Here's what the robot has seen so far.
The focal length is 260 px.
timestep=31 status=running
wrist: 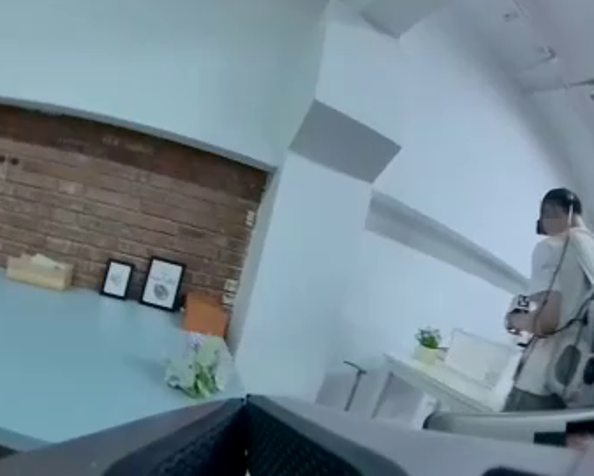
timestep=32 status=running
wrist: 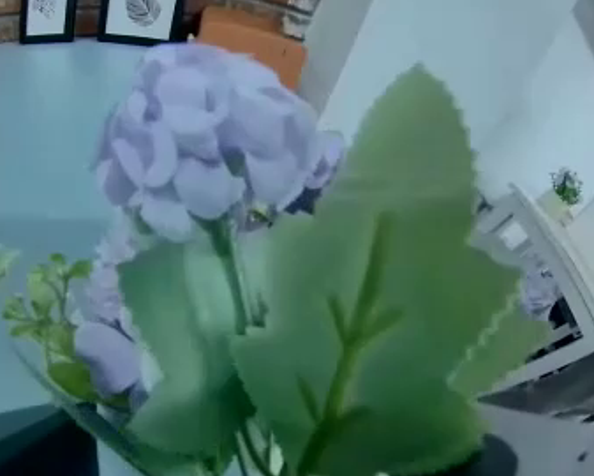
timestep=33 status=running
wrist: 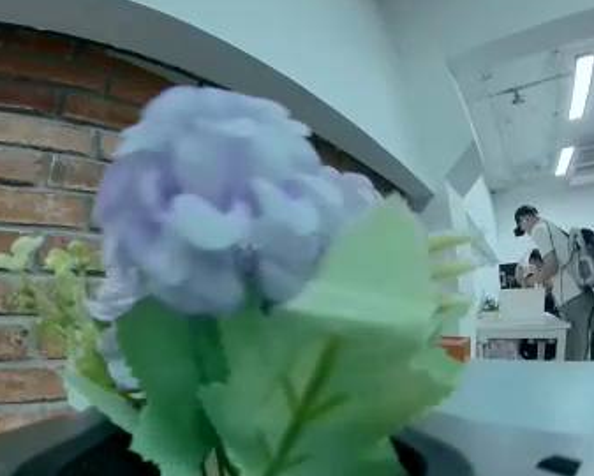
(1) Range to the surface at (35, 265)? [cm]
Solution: 23.7
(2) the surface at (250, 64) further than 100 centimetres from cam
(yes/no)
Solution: no
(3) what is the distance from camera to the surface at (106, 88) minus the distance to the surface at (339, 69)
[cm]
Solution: -31.9
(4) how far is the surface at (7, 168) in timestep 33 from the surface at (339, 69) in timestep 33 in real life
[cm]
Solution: 74.9
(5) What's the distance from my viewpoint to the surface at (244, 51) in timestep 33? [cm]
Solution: 40.5
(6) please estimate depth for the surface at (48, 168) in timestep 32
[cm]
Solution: 15.5
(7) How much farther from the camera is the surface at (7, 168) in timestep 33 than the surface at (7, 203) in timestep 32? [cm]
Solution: 9.9
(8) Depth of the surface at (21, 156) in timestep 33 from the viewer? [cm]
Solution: 23.8
